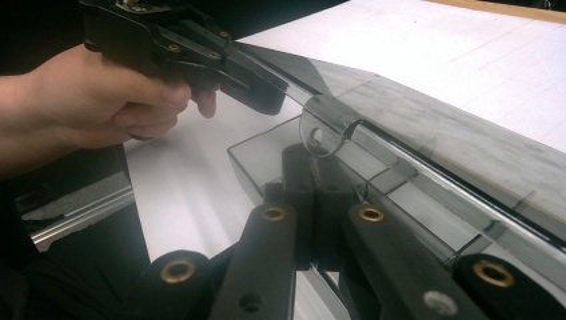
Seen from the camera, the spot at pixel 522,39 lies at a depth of 326 millimetres.
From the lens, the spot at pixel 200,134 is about 280 millimetres away.
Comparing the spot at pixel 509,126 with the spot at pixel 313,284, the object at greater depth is the spot at pixel 509,126.
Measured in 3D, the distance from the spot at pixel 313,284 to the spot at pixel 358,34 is 359 millimetres.
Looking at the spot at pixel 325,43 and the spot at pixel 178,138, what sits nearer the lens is the spot at pixel 178,138.
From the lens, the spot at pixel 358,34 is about 404 millimetres away.
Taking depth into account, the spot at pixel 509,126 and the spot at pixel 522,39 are 176 millimetres apart.
